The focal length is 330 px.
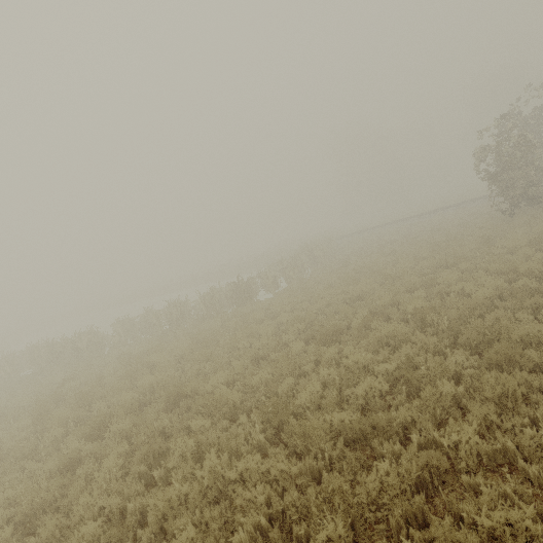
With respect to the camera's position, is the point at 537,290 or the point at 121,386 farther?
the point at 121,386

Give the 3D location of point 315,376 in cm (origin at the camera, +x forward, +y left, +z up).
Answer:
(764, -100, -239)

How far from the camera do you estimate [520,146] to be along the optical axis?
16921 millimetres

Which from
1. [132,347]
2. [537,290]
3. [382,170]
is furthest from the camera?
[382,170]

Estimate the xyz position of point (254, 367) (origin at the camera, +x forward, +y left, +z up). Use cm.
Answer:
(937, 47, -268)

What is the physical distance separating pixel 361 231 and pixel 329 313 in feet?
86.0

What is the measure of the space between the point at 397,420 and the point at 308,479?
1722mm

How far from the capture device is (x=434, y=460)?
430 cm

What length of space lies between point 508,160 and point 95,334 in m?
24.7

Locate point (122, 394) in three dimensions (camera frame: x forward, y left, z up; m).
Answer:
(10.00, 4.41, -3.63)

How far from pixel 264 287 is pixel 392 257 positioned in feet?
27.8

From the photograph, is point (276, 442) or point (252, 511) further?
point (276, 442)

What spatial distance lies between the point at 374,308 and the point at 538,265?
477 centimetres

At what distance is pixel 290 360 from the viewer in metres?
8.83

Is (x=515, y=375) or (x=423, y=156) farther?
(x=423, y=156)

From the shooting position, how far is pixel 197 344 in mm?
14234

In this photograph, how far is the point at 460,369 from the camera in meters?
6.31

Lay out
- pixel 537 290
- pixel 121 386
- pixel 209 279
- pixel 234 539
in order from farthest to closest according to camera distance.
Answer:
pixel 209 279, pixel 121 386, pixel 537 290, pixel 234 539

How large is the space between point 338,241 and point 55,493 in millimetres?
34008

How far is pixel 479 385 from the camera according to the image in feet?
17.4

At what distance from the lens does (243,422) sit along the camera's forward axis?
22.7 feet
